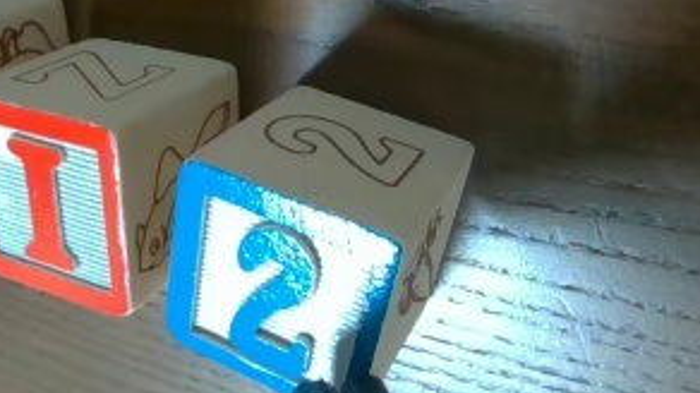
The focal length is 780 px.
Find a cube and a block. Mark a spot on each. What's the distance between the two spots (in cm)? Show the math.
Cube: pixel (82, 125), depth ~ 10.0 cm
Block: pixel (317, 202), depth ~ 8.8 cm
Difference across the image ~ 3.2 cm
Depth difference = 10.0 - 8.8 = 1.2 cm
Distance = sqrt(difference across the image**2 + depth difference**2) = sqrt(3.2**2 + 1.2**2) = 3.4 cm
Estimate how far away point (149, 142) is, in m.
0.104
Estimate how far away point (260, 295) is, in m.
0.095
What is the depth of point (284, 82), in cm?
12.1
